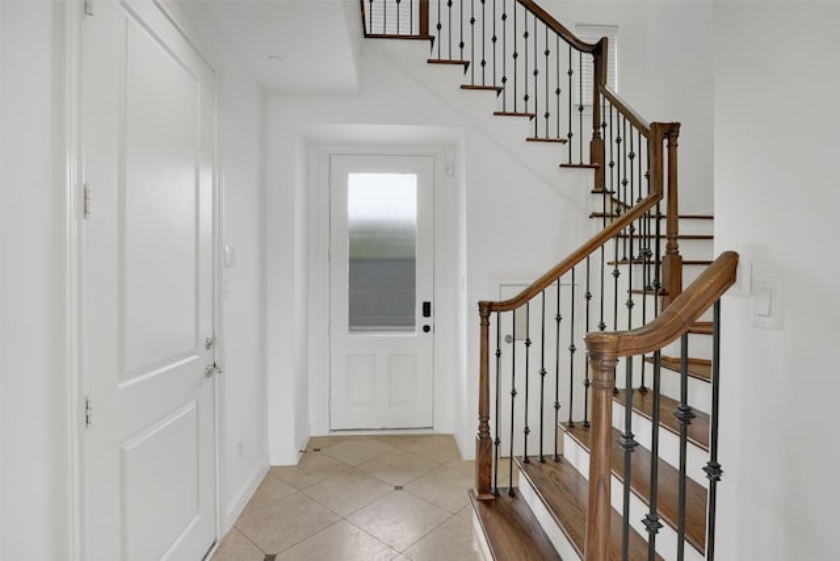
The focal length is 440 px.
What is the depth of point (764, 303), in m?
1.025
